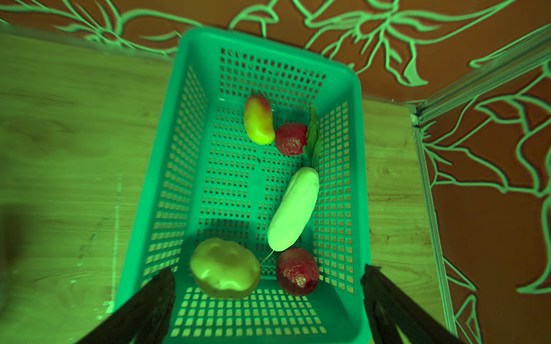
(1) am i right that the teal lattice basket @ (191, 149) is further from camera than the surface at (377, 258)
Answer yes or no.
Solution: no
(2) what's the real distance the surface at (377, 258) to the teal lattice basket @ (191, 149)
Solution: 366 millimeters
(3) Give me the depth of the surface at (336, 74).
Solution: 300 millimeters
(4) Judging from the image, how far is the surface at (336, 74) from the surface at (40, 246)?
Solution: 468 millimeters
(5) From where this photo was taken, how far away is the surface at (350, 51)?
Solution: 352 millimeters
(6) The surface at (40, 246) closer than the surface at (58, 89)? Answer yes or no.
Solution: yes
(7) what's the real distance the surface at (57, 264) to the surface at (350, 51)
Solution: 539 millimeters
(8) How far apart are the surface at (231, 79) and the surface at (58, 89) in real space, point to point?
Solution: 267 millimeters
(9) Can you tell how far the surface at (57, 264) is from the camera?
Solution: 251 millimeters
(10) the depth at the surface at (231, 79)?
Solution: 318 millimeters
